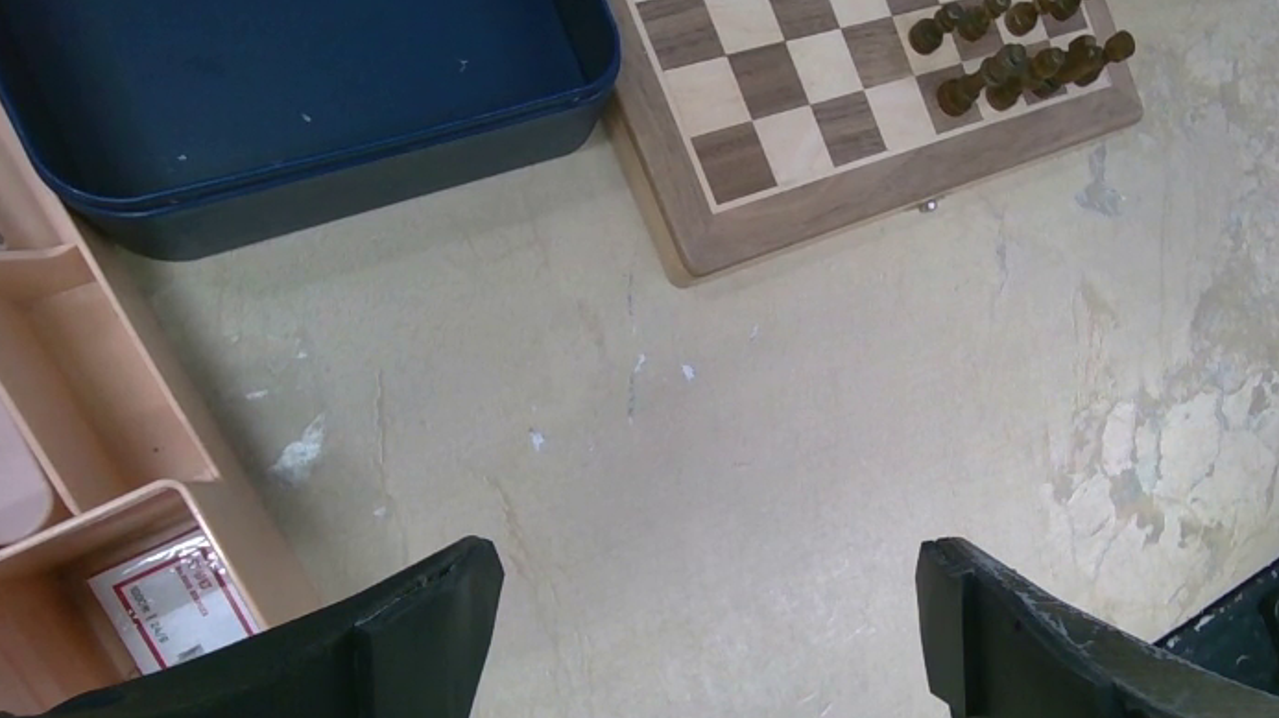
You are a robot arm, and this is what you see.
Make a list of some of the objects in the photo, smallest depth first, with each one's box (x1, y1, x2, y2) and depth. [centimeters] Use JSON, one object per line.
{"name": "red and white card", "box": [89, 533, 260, 674], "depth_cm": 25.9}
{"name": "brown chess piece", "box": [908, 4, 967, 55], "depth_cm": 37.4}
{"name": "brown chess piece", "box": [1056, 35, 1104, 87], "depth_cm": 38.0}
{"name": "brown chess piece", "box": [1026, 48, 1067, 98], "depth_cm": 38.1}
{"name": "brown chess piece", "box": [986, 44, 1030, 111], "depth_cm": 38.5}
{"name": "brown chess piece", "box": [1006, 2, 1039, 37], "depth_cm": 39.9}

